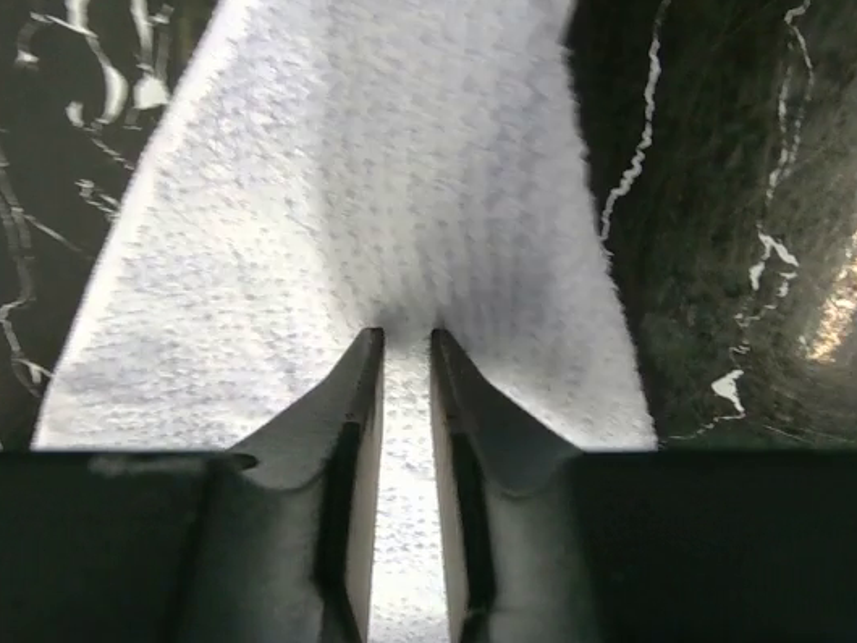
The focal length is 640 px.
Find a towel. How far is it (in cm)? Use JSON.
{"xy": [364, 159], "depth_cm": 13.3}
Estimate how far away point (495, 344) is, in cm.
14.9
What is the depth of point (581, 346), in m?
0.14
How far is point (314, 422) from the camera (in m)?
0.09
